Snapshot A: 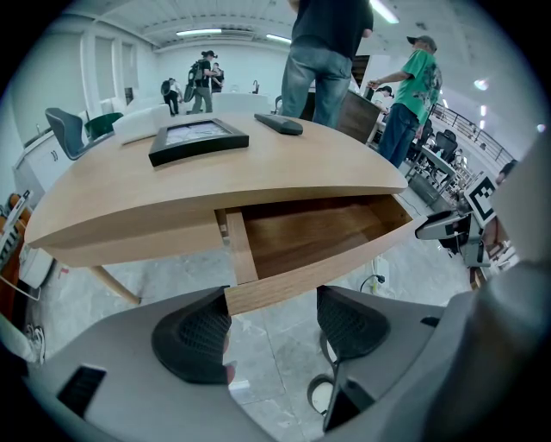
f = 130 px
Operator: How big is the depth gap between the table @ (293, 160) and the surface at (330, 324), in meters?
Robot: about 0.073 m
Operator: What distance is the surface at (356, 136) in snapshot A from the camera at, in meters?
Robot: about 0.963 m
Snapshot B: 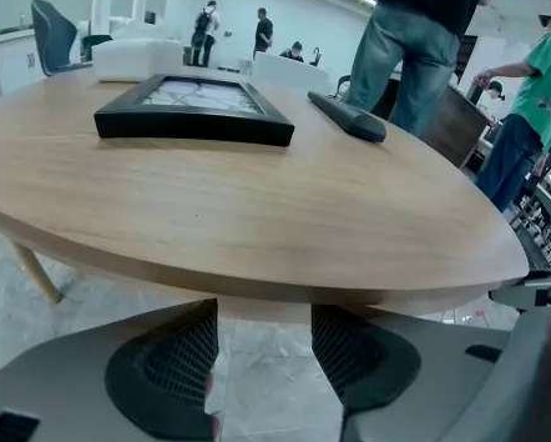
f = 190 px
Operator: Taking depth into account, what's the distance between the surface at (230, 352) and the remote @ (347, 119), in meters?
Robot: about 0.492 m
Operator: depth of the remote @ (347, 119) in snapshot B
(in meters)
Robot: about 0.179 m
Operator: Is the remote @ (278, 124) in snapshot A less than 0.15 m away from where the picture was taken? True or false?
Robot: false
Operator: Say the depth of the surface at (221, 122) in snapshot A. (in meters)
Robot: about 0.186 m
